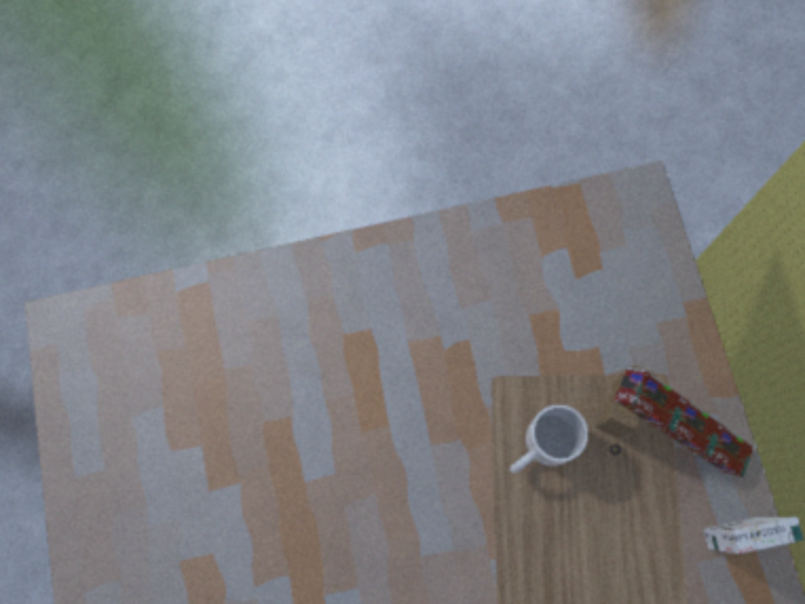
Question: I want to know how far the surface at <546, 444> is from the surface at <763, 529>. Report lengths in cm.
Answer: Around 26.9 cm.

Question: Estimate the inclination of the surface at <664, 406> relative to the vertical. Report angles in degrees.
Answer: Around 52°.

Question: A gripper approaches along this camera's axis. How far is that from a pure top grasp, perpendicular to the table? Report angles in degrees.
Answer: Around 16°.

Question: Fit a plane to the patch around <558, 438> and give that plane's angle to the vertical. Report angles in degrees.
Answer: Around 90°.

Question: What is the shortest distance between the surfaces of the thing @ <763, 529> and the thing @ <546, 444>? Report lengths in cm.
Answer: Around 18.1 cm.

